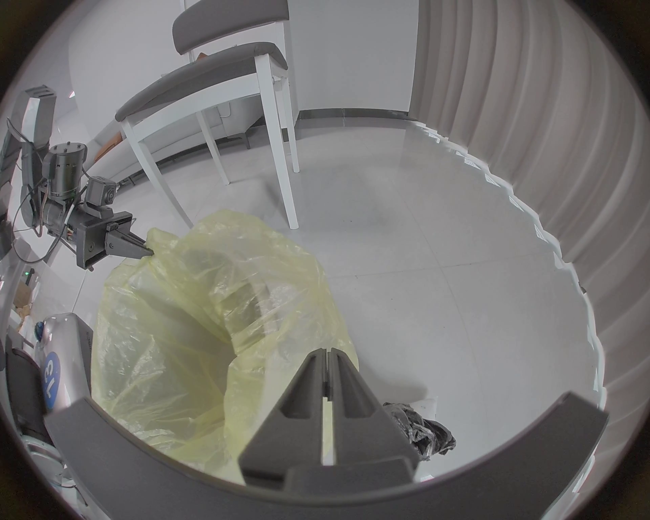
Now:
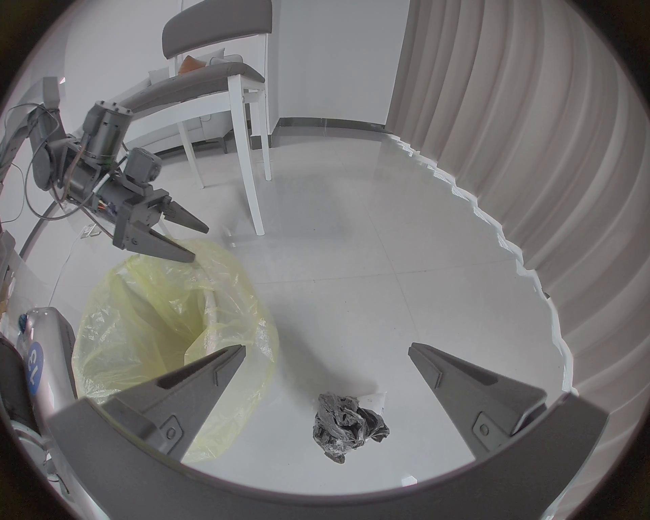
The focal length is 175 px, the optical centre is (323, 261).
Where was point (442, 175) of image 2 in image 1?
[474, 161]
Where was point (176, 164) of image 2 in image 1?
[200, 162]
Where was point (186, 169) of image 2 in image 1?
[210, 167]
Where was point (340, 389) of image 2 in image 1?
[390, 395]
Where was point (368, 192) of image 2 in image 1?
[402, 181]
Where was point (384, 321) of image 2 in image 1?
[433, 320]
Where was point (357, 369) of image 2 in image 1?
[407, 372]
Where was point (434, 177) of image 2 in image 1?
[465, 164]
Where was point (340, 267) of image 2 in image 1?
[383, 262]
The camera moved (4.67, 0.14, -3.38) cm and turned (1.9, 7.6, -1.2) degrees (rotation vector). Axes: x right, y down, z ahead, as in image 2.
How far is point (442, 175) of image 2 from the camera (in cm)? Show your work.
Same point in image 1: (474, 161)
Lens distortion: too large to triangulate
Depth ≈ 100.2 cm
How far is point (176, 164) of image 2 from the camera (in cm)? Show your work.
Same point in image 1: (200, 162)
Lens distortion: too large to triangulate
Depth ≈ 92.8 cm
